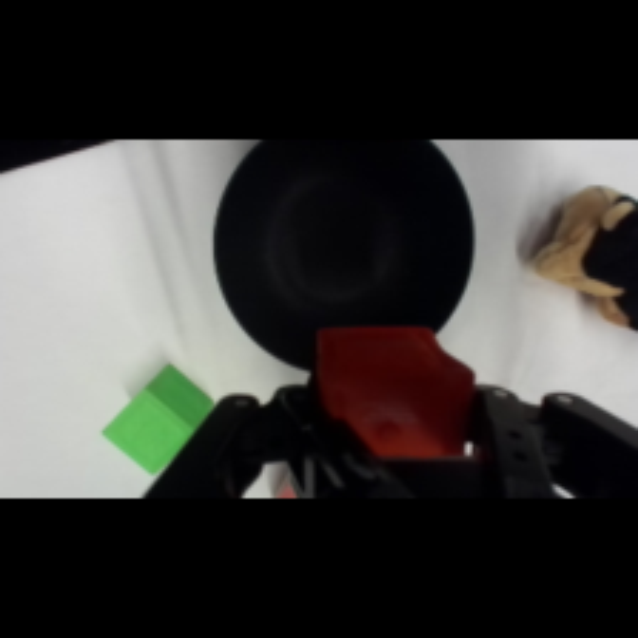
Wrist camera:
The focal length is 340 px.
[request] Camera-to-surface at x=331, y=197 range? (Unit: cm)
[reply] 27.7 cm or so.
[request] Going by depth from the camera, is the surface at x=129, y=383 the nearer one relative to the surface at x=437, y=474? Yes or no?
[reply] no
[request] Can you tell how far the surface at x=118, y=175 is from the camera? (Unit: cm)
[reply] The depth is 27.6 cm.
